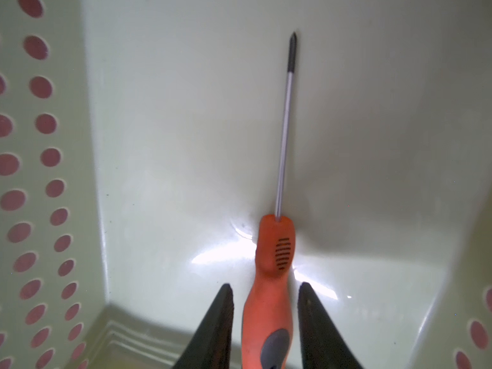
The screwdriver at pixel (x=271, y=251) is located 1.8 cm from the end effector's fingertips.
